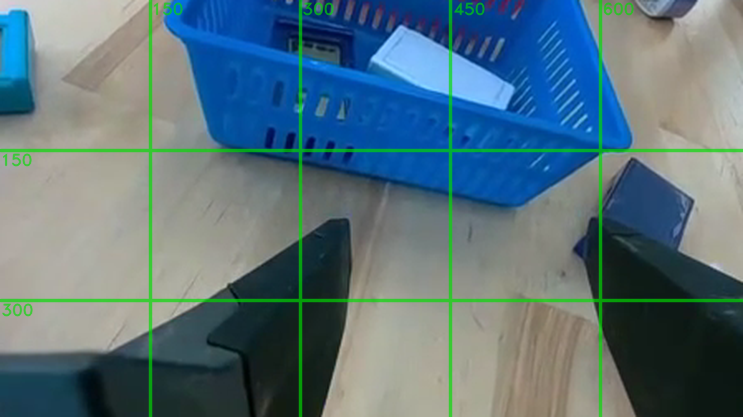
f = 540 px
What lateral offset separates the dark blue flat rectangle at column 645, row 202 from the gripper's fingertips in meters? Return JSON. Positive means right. {"right_m": 0.084}
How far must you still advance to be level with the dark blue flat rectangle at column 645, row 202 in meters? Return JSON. {"value_m": 0.109}
